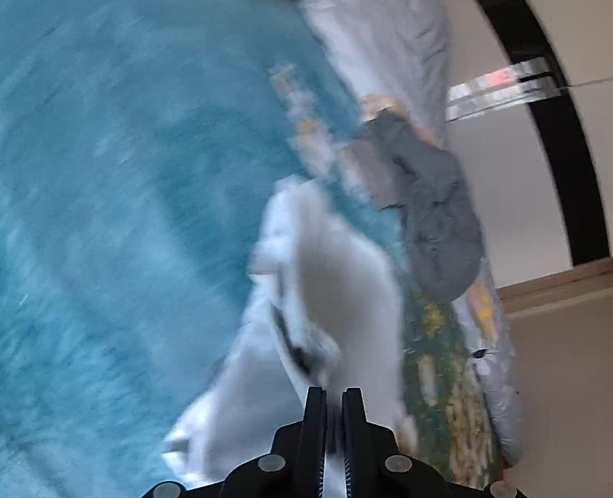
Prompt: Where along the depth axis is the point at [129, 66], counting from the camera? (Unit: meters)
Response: 0.191m

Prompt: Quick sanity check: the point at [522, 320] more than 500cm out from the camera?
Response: no

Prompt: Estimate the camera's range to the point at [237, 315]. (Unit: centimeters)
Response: 20.2cm

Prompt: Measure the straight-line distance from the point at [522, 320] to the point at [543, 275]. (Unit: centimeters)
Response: 163.2cm

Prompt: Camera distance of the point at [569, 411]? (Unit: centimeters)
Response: 166.8cm

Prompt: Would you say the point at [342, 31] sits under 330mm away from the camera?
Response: no

